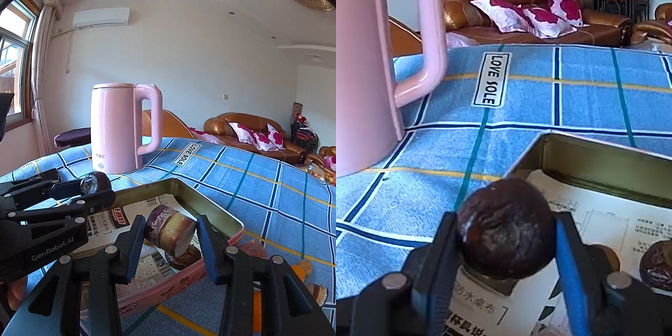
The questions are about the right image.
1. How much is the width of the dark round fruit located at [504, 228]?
My estimate is 4 centimeters.
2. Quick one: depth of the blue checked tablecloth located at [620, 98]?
Looks like 35 centimeters.
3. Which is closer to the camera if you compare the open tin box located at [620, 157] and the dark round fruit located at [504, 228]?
The dark round fruit is nearer.
